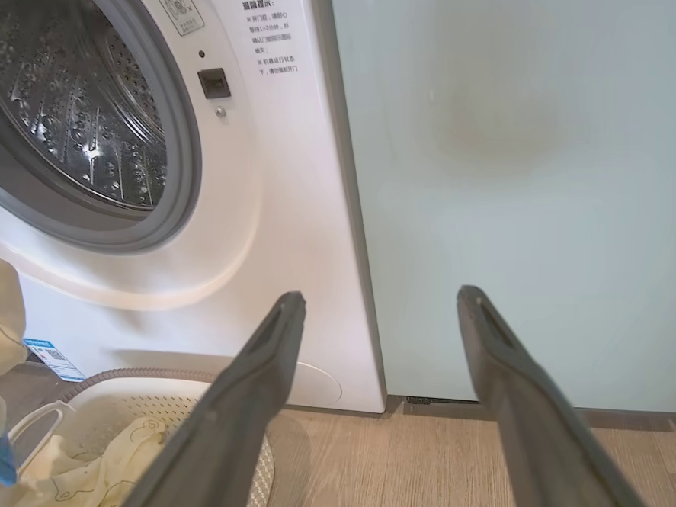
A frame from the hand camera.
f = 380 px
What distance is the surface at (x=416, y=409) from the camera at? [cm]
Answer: 56.8 centimetres
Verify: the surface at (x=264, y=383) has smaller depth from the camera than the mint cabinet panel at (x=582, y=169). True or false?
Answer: true
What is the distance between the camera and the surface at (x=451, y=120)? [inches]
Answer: 10.5 inches
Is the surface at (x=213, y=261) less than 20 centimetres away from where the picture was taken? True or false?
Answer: false
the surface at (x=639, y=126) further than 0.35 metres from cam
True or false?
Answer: false
